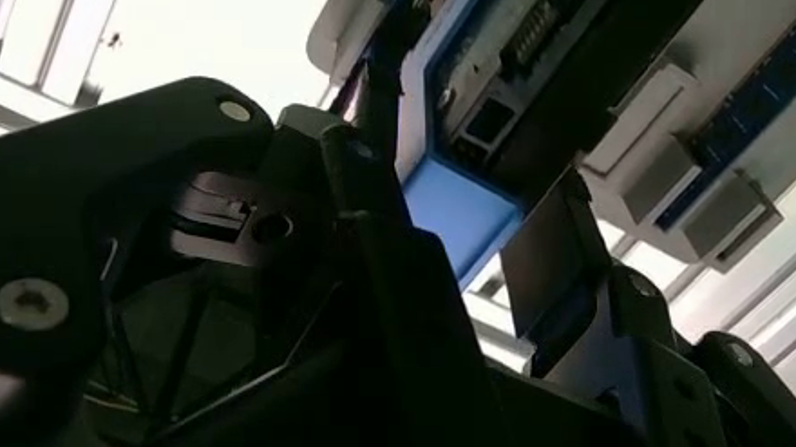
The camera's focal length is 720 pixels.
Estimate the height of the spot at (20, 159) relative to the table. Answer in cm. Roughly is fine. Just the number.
20
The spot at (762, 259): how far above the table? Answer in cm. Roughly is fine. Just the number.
0
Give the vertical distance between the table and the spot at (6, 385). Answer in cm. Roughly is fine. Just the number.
23
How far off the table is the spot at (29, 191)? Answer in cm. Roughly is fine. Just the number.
20
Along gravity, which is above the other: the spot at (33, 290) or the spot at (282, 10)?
spot at (33, 290)
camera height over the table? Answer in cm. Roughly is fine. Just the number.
27
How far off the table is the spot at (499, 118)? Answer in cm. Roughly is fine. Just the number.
16
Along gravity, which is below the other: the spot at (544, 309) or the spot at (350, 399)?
spot at (544, 309)
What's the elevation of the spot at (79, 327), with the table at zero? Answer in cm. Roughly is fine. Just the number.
22
